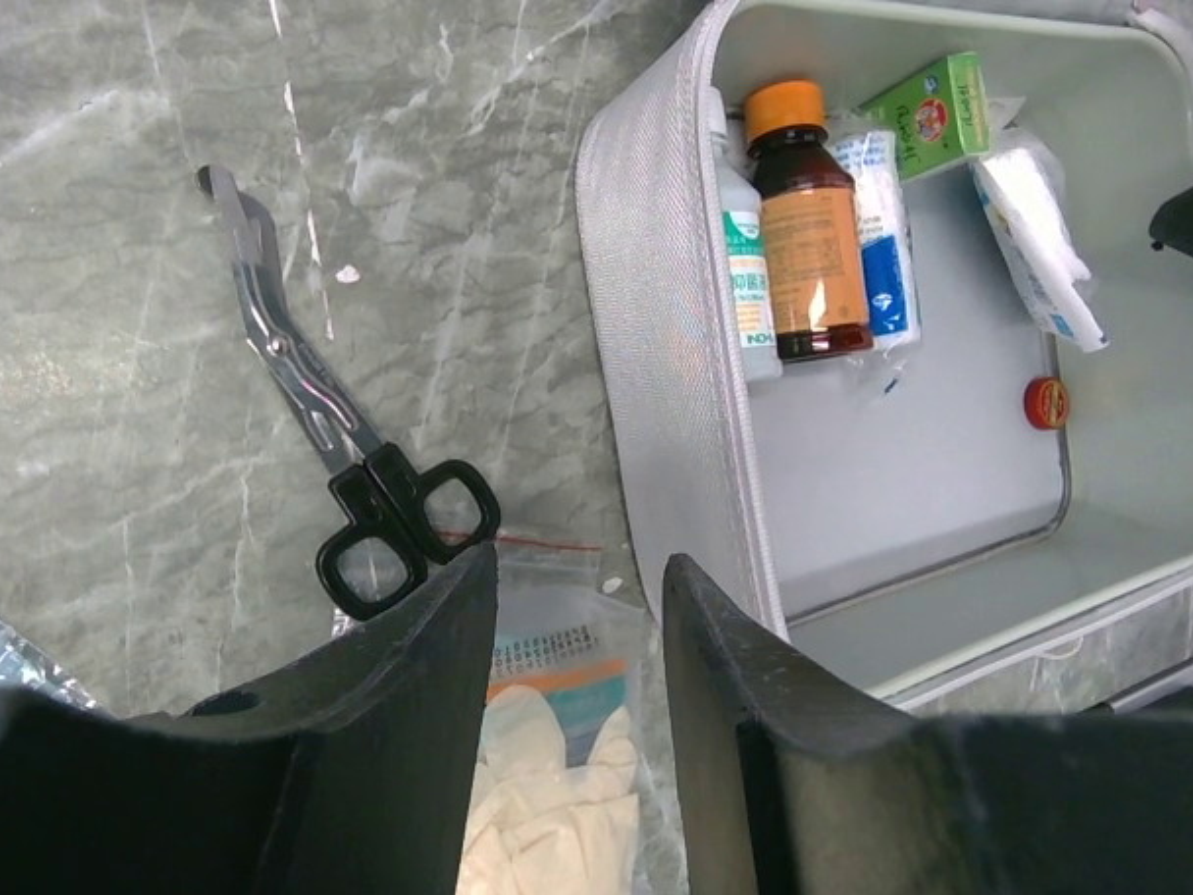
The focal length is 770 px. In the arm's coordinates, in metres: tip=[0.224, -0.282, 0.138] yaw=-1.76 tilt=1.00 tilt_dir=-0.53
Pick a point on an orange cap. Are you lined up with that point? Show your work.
Orange cap: pixel (789, 103)
Where the gripper would land if it went straight down: (426, 538)
Gap right in the picture ≈ 0.115 m
Gap up in the picture ≈ 0.156 m
Picture right, in the arm's axes = (cos(yaw), sin(yaw)) = (cos(-1.76), sin(-1.76)) = (-0.188, -0.982)
Picture up, in the arm's axes = (-sin(yaw), cos(yaw)) = (0.982, -0.188)
Move = gap right × picture right + gap up × picture up = 0.115 × (-0.188, -0.982) + 0.156 × (0.982, -0.188) = (0.132, -0.142) m
Goal = tip + move = (0.224, -0.282) + (0.132, -0.142) = (0.356, -0.424) m
Distance to move = √(0.132² + (-0.142)²) = 0.194 m
Lined up (within 0.02 m)? 0.194 ≥ 0.02, so no
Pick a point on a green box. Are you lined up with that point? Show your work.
Green box: pixel (936, 108)
Where the gripper would land if it went straight down: (426, 538)
Gap right in the picture ≈ 0.173 m
Gap up in the picture ≈ 0.161 m
Picture right, in the arm's axes = (cos(yaw), sin(yaw)) = (cos(-1.76), sin(-1.76)) = (-0.188, -0.982)
Picture up, in the arm's axes = (-sin(yaw), cos(yaw)) = (0.982, -0.188)
Move = gap right × picture right + gap up × picture up = 0.173 × (-0.188, -0.982) + 0.161 × (0.982, -0.188) = (0.126, -0.200) m
Goal = tip + move = (0.224, -0.282) + (0.126, -0.200) = (0.350, -0.482) m
Distance to move = √(0.126² + (-0.200)²) = 0.236 m
Lined up (within 0.02 m)? 0.236 ≥ 0.02, so no
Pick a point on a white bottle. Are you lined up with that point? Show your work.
White bottle: pixel (740, 201)
Where the gripper would land if it went straight down: (426, 538)
Gap right in the picture ≈ 0.085 m
Gap up in the picture ≈ 0.110 m
Picture right, in the arm's axes = (cos(yaw), sin(yaw)) = (cos(-1.76), sin(-1.76)) = (-0.188, -0.982)
Picture up, in the arm's axes = (-sin(yaw), cos(yaw)) = (0.982, -0.188)
Move = gap right × picture right + gap up × picture up = 0.085 × (-0.188, -0.982) + 0.110 × (0.982, -0.188) = (0.092, -0.104) m
Goal = tip + move = (0.224, -0.282) + (0.092, -0.104) = (0.316, -0.386) m
Distance to move = √(0.092² + (-0.104)²) = 0.139 m
Lined up (within 0.02 m)? 0.139 ≥ 0.02, so no
